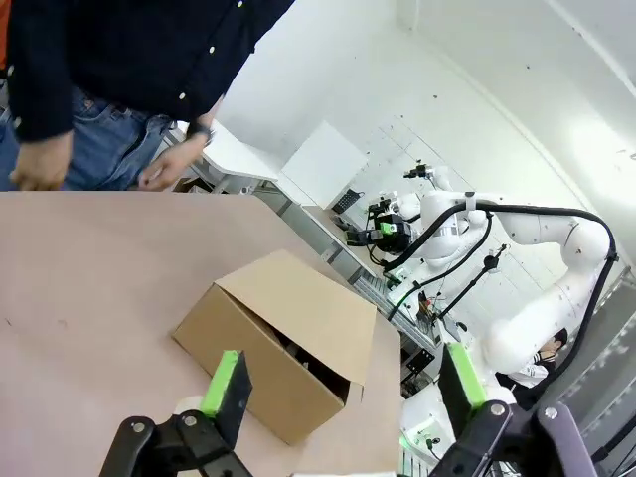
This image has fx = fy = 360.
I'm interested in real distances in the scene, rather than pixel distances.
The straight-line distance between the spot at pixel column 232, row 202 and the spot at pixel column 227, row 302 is 54.2 centimeters.
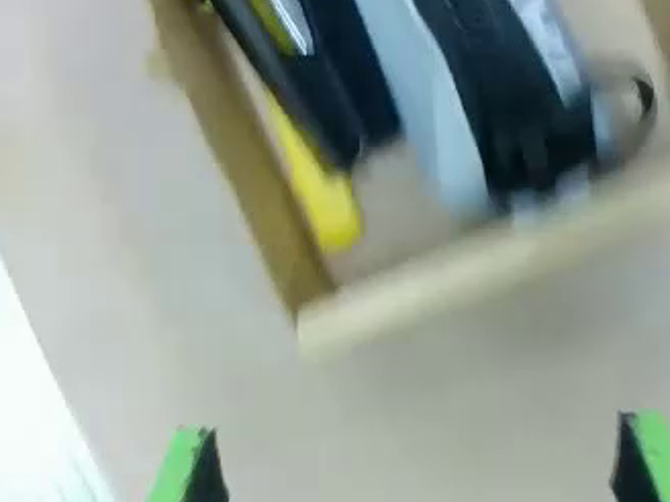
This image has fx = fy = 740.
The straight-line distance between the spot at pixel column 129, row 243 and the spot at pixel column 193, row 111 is 12.9 centimeters.
